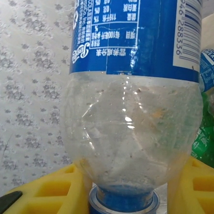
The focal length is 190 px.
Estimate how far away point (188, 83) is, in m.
0.076
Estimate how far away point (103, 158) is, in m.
0.069
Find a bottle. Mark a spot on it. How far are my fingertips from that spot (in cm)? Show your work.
Where the fingertips would meet: at (128, 169), depth ≈ 9.3 cm
Bottle: at (130, 78), depth ≈ 7.0 cm
Ahead = object depth − fingertip depth = 7.0 − 9.3 = -2.3 cm
Right of the fingertips ≈ 0.1 cm
Down from the fingertips ≈ -4.3 cm
Total distance = √(ahead² + right² + down²) = √((-2.3)² + 0.1² + (-4.3)²) = 4.9 cm
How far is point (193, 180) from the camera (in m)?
0.070
